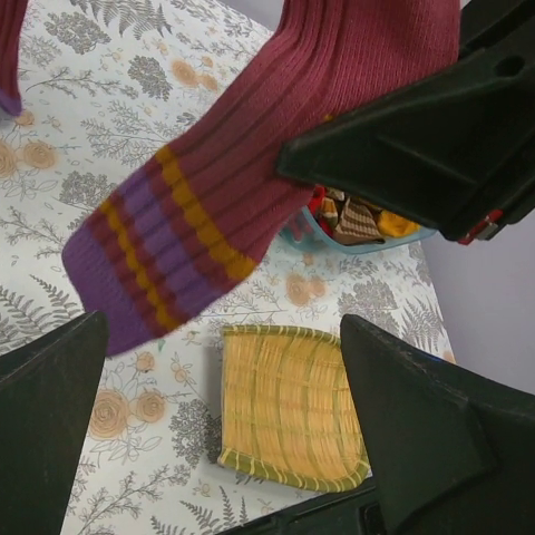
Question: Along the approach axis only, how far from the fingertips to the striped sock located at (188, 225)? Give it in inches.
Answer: 2.0 inches

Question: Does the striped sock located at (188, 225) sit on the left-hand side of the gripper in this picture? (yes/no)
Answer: yes

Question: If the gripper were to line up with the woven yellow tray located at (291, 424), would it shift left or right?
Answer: right

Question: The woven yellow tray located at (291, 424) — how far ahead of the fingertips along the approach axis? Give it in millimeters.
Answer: 92 millimeters

